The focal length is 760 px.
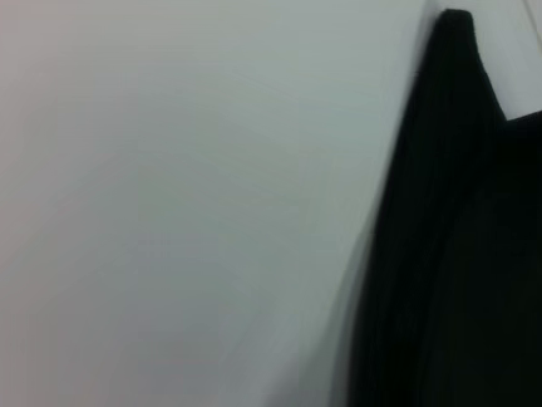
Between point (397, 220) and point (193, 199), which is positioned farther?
point (397, 220)

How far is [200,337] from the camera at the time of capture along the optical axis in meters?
0.163

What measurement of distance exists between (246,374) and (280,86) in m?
0.073

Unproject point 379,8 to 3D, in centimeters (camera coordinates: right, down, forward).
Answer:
(3.4, -6.1, 24.1)

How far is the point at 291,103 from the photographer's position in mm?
199

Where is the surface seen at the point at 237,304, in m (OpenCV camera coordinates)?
(-0.008, 0.023, 0.174)

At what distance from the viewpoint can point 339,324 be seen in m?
0.205

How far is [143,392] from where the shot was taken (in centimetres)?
15.0

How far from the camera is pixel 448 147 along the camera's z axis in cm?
26.4

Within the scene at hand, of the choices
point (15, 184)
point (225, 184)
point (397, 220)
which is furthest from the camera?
point (397, 220)

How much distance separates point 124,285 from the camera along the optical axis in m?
0.149

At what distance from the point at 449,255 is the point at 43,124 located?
150mm

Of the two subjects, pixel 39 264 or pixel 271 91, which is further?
pixel 271 91

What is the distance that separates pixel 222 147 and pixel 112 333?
5.2cm

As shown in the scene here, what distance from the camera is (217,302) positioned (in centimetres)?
16.9

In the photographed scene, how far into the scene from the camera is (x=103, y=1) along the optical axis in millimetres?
152

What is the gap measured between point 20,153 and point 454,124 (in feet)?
0.568

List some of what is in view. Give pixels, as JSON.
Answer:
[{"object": "shirt", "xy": [499, 328]}]
